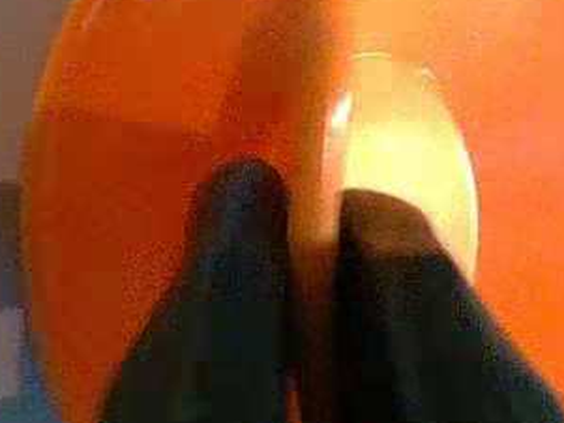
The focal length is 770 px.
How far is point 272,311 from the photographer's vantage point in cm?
6.8

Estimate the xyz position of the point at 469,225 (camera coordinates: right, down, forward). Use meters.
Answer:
(0.050, 0.004, 0.207)

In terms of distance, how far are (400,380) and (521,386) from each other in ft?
0.034

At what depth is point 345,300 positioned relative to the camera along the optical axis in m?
0.077

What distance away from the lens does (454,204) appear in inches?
7.96

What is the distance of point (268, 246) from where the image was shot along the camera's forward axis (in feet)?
0.247

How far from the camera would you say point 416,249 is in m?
0.076

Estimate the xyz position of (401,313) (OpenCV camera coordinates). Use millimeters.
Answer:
(11, 9, 69)

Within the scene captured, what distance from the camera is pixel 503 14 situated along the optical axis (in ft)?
0.619

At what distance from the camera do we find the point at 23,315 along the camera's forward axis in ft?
0.417

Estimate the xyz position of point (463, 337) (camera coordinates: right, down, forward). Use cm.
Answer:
(1.6, 1.1, 6.7)

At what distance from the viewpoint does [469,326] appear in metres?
0.069

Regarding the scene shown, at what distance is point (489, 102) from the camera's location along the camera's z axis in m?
0.203
